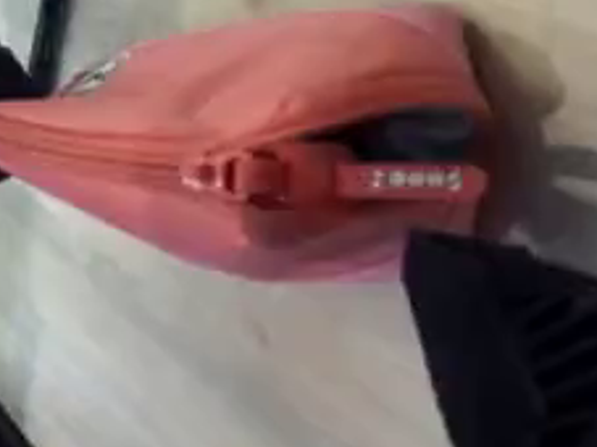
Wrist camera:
- the bag len: 5.3 inches
